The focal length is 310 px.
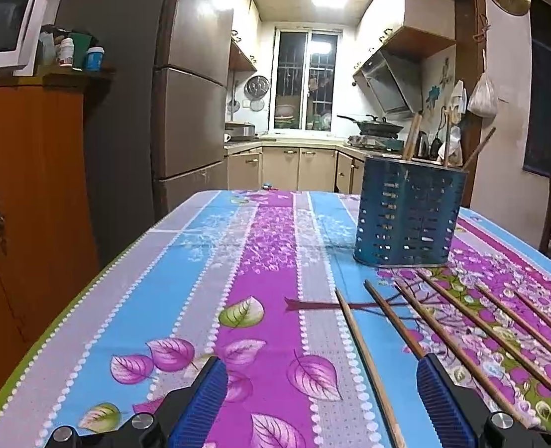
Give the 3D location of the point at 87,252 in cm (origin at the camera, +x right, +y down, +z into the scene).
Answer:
(-60.8, 6.3, 84.8)

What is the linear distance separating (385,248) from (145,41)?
924mm

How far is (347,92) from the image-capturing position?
340.1cm

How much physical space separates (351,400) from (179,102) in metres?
0.96

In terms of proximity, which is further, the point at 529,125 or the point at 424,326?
the point at 529,125

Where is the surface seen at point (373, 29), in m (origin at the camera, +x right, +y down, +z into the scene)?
(0.756, -1.753, 2.206)

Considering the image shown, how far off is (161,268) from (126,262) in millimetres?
63

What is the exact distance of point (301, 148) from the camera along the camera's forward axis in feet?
10.41

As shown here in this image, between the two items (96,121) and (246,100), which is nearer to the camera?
(96,121)

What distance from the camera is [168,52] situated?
780 millimetres

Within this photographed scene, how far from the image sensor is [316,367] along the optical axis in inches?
8.36

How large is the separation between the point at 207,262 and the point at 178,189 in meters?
0.64

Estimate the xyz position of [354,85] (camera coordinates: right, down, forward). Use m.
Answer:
(0.867, -1.686, 3.329)

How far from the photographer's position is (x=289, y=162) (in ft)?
10.56

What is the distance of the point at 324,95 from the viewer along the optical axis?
139.96 inches

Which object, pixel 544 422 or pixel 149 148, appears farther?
pixel 149 148

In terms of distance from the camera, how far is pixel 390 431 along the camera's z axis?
149 millimetres

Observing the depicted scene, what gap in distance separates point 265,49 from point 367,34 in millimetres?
1311

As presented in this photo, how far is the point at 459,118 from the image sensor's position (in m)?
1.42

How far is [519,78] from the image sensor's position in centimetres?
121.5

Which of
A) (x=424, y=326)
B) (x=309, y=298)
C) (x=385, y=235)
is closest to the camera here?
(x=424, y=326)

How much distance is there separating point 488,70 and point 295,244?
1622 millimetres

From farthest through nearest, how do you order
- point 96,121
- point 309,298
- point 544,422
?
1. point 96,121
2. point 309,298
3. point 544,422
